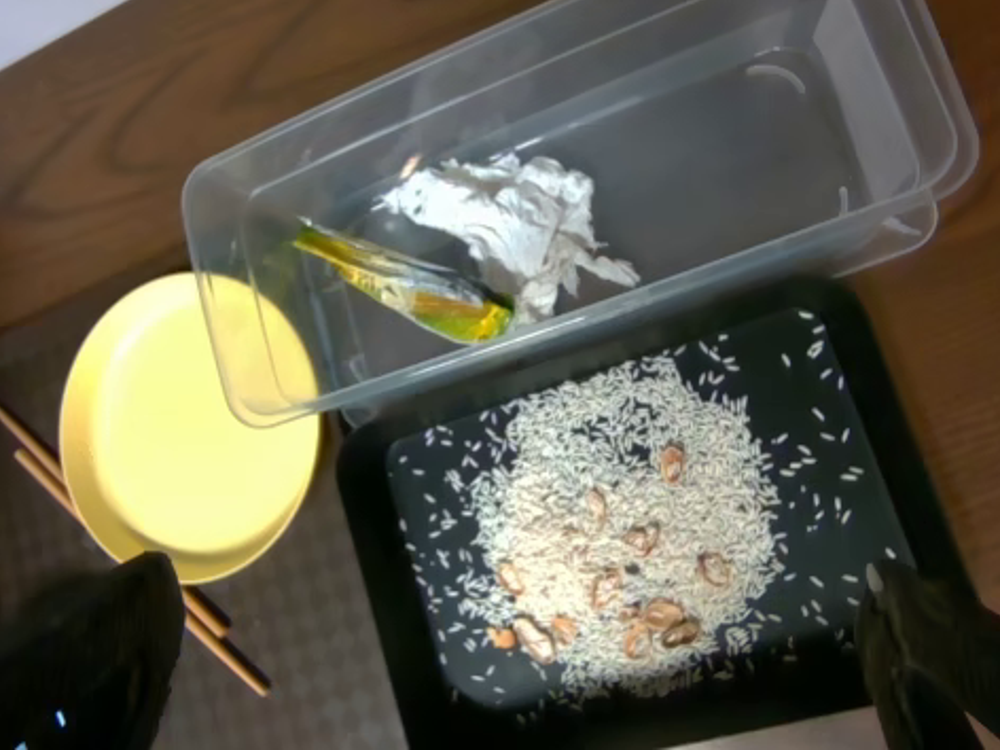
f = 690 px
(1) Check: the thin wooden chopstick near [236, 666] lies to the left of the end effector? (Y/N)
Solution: Y
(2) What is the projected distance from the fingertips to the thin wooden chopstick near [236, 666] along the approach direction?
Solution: 0.224 m
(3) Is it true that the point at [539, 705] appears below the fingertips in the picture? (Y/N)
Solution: Y
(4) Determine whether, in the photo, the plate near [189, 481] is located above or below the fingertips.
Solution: above
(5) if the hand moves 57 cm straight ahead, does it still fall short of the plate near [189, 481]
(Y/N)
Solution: N
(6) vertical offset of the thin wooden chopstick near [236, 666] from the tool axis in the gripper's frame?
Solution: down: 0.262 m
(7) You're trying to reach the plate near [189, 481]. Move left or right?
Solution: left
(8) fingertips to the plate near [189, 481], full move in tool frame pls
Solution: left: 0.203 m, down: 0.172 m and forward: 0.285 m
